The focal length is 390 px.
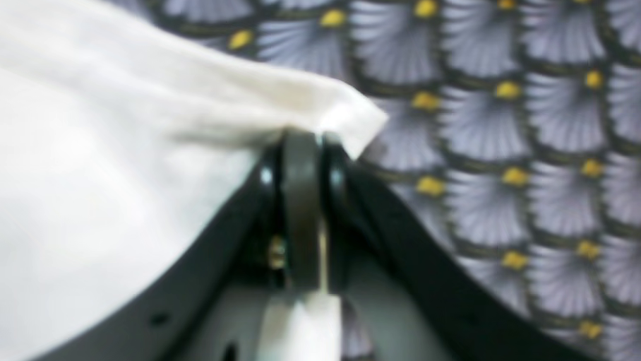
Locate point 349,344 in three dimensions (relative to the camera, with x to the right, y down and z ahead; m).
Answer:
(0.009, 0.050, 0.116)

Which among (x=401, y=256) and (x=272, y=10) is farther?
(x=272, y=10)

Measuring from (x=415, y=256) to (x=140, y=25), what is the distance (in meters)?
0.096

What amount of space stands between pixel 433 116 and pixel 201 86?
0.070m

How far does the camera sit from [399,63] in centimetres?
11.8

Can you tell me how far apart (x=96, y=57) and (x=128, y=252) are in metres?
0.055

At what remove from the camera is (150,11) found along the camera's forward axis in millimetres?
108

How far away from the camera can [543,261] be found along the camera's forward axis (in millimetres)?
129

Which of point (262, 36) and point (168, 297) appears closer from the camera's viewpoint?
point (168, 297)

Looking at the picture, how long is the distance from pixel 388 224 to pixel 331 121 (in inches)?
1.77

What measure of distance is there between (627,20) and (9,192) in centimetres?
19.4

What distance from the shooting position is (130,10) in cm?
10.7

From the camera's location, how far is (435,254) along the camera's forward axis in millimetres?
73

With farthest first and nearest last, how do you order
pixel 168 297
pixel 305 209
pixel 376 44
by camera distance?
1. pixel 376 44
2. pixel 305 209
3. pixel 168 297

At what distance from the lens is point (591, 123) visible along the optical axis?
0.416ft

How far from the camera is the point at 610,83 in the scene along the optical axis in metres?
0.126

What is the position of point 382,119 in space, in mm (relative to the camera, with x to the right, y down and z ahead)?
(19, -19, 118)

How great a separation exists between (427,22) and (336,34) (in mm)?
28

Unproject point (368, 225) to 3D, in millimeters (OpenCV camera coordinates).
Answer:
(10, 10, 83)

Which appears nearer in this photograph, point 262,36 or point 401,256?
point 401,256

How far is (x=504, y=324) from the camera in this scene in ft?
0.188

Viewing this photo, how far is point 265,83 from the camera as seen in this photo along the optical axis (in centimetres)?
11.2

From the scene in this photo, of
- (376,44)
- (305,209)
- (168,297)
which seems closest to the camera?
(168,297)
